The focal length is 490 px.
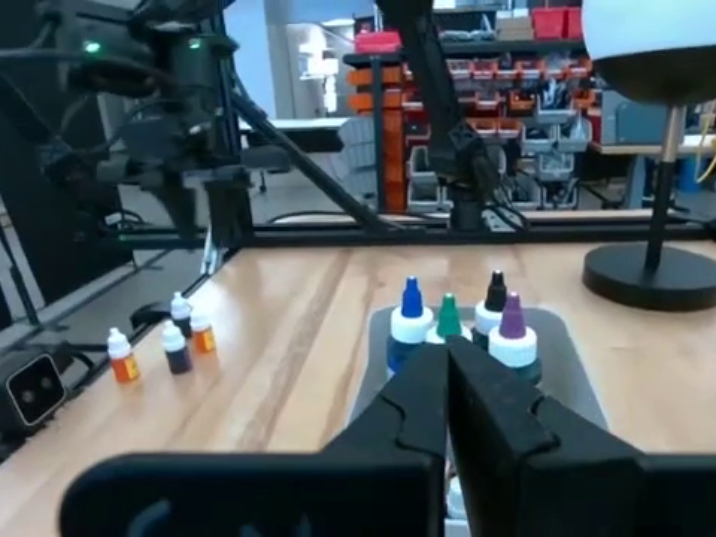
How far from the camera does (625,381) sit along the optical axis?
0.383m

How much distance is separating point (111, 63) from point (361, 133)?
2.326 metres

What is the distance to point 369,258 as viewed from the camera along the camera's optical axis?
700 millimetres

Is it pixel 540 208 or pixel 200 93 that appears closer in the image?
pixel 200 93

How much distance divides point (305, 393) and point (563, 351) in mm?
213

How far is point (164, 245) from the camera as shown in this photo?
2.664 feet

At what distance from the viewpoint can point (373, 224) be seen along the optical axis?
0.751m

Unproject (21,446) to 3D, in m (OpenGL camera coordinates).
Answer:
(-0.247, -0.131, -0.374)

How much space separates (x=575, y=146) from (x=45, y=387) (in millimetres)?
2104

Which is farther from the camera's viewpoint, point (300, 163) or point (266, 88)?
point (266, 88)

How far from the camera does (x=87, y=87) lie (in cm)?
42.9

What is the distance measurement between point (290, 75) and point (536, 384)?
492.8 centimetres

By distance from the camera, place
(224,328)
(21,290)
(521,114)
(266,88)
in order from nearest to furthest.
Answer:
(224,328) → (521,114) → (21,290) → (266,88)

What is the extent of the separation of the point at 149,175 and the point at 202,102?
8.4 cm

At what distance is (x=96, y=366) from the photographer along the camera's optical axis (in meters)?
0.473

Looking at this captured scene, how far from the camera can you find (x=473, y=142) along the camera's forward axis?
2.215 feet

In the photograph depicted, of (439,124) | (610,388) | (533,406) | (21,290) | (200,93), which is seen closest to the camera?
(533,406)

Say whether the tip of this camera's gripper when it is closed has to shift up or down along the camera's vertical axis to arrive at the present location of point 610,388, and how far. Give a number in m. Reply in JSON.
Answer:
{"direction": "down", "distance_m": 0.079}

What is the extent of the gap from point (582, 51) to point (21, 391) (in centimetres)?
226.1

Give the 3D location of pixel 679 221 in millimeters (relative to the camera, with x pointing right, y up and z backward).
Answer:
(489, 72, -692)

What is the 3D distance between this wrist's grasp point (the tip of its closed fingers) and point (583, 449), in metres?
0.052

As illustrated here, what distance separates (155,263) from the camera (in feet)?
10.597

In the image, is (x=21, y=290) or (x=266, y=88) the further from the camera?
(x=266, y=88)

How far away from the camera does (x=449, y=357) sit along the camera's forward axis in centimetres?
9.2

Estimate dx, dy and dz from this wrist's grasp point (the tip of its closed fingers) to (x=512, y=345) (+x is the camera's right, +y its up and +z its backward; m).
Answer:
(0.068, -0.025, -0.161)

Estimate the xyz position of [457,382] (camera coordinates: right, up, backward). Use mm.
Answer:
(18, -20, -85)

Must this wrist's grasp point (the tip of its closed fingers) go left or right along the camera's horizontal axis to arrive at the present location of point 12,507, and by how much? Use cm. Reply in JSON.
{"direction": "left", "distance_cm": 23.5}
